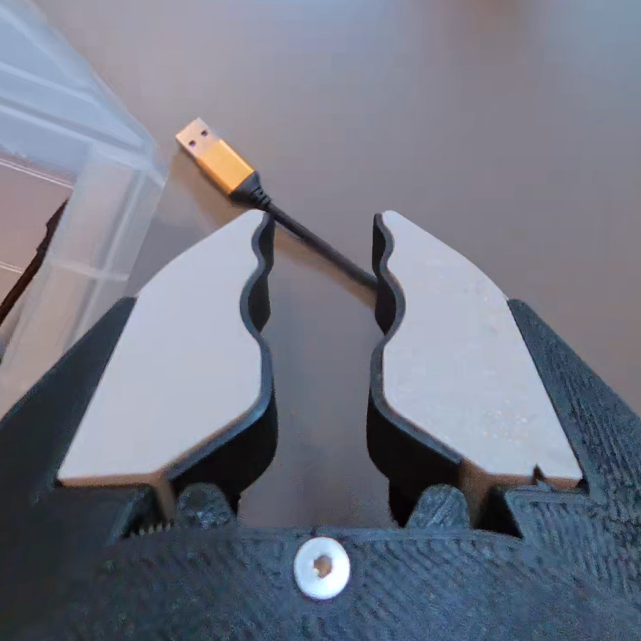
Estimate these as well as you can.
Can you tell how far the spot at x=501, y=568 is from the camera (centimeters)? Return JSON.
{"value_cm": 5.5}
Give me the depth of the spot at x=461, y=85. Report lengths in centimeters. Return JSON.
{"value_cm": 18.4}
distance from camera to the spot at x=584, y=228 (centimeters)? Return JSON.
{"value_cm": 19.5}
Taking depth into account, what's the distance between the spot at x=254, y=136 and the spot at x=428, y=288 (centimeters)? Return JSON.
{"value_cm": 11.3}
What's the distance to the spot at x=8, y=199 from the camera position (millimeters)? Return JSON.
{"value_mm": 164}
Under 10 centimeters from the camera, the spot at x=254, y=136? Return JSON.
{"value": false}
